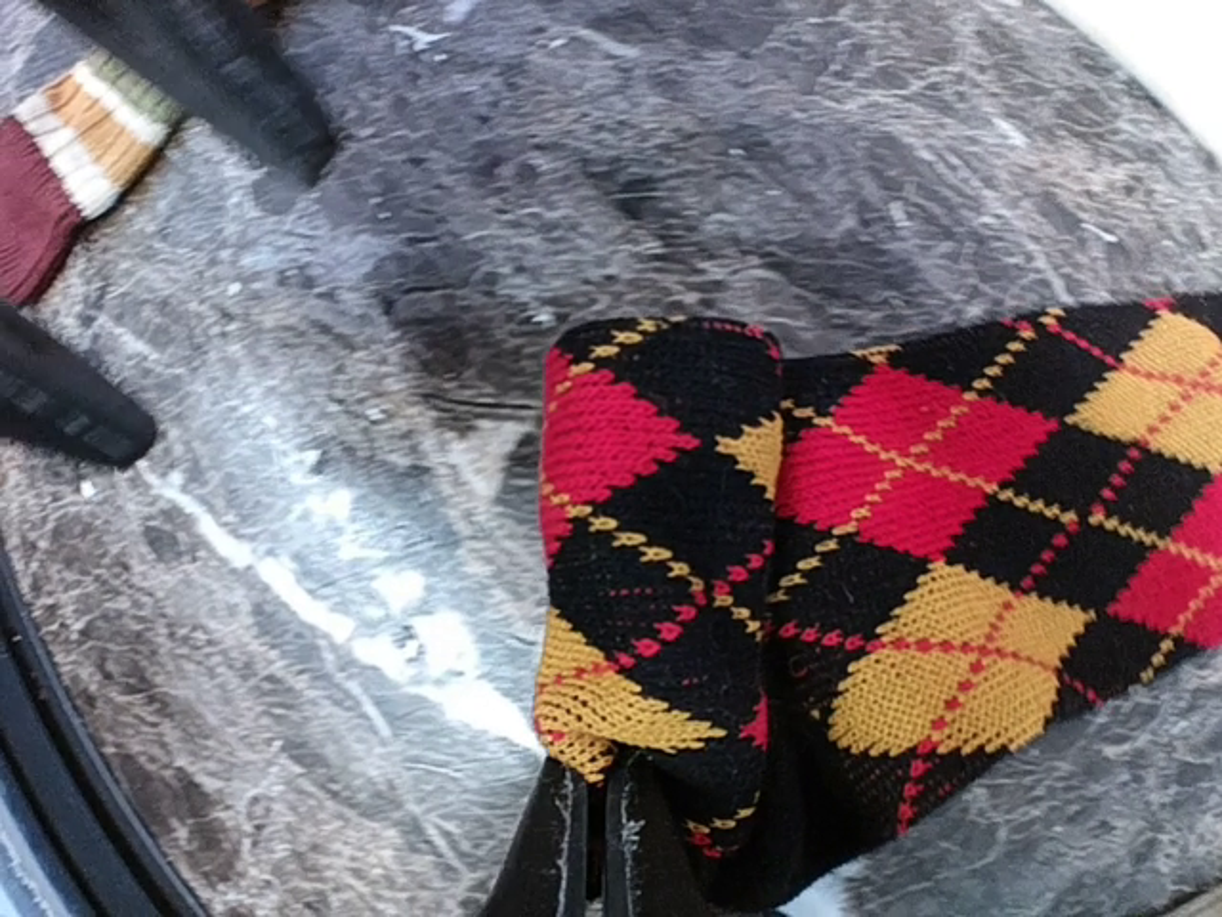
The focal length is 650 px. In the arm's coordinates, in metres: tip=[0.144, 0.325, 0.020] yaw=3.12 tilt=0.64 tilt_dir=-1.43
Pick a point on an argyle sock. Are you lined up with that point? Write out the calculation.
Argyle sock: at (842, 574)
Going straight down, the gripper lands at: (604, 767)
Gap right in the image ≈ 0.037 m
Gap up in the image ≈ 0.034 m
Image right, in the arm's axes = (cos(yaw), sin(yaw)) = (cos(3.12), sin(3.12)) = (-1.000, 0.022)
Image up, in the arm's axes = (-sin(yaw), cos(yaw)) = (-0.022, -1.000)
Move = gap right · image right + gap up · image up = 0.037 · (-1.000, 0.022) + 0.034 · (-0.022, -1.000) = (-0.038, -0.033) m
New position = tip + move = (0.144, 0.325) + (-0.038, -0.033) = (0.106, 0.292) m
Distance to move = √((-0.038)² + (-0.033)²) = 0.050 m
Lined up (within 0.02 m)? 0.050 ≥ 0.02, so no
